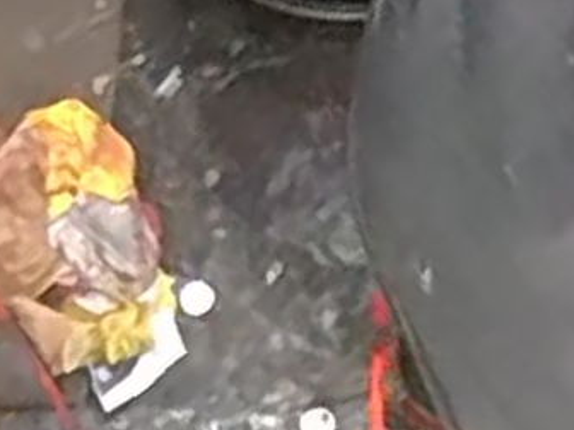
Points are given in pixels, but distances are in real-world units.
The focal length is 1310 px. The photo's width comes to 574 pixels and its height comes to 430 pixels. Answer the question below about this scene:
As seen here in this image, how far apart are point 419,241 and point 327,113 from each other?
121.8cm

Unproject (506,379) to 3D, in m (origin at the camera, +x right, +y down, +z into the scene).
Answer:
(0.065, 0.049, 0.382)

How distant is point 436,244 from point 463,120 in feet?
0.15

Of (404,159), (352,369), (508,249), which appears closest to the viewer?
(508,249)

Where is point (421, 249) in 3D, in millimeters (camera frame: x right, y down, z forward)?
(40, 11, 393)

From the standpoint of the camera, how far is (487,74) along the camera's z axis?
340mm

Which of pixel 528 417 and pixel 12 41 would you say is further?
pixel 12 41

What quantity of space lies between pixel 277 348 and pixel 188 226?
18.4 cm

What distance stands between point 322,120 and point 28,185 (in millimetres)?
353

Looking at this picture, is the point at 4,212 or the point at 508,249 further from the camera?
the point at 4,212

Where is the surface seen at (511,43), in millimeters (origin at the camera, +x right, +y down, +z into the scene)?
(57, -43, 329)

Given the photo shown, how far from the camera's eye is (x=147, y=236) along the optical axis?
152.0 centimetres

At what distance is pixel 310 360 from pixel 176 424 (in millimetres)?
163

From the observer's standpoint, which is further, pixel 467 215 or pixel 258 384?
pixel 258 384

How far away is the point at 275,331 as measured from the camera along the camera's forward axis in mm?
1486

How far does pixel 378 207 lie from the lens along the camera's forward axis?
0.42m

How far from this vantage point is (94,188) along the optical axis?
5.098 ft

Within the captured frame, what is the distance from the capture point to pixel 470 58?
345mm

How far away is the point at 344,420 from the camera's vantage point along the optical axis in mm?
1454

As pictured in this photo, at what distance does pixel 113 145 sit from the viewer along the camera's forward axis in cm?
158.8

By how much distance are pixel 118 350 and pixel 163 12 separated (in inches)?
17.89

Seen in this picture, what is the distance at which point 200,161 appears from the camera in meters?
1.58

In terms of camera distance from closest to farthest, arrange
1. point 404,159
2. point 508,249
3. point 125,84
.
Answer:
point 508,249
point 404,159
point 125,84
